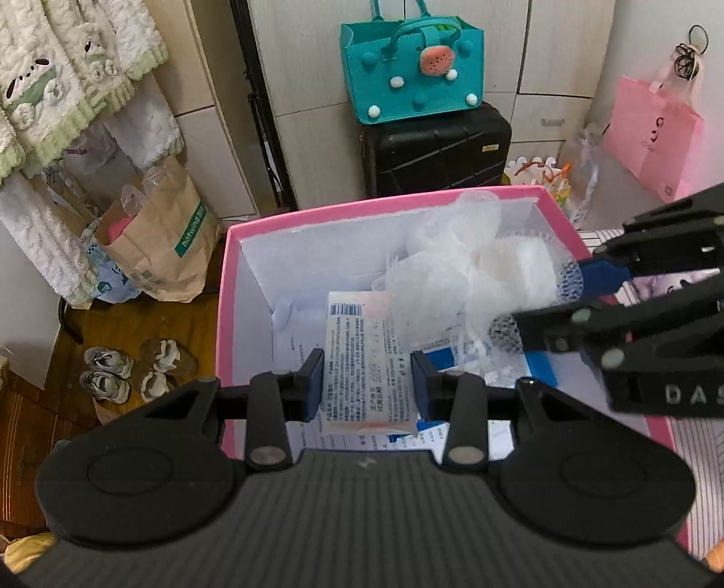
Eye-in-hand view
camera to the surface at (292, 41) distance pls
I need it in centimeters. 62.6 cm.
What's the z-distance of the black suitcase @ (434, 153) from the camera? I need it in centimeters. 70.4 cm.
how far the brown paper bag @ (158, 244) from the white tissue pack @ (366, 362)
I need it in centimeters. 80.7 cm.
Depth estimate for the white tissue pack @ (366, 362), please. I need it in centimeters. 14.9 cm.
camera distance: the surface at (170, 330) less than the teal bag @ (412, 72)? No.
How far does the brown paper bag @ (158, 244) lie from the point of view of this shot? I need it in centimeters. 74.5 cm.
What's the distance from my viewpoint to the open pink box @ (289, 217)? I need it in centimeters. 18.8 cm.
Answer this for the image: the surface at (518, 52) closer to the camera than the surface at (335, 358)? No.
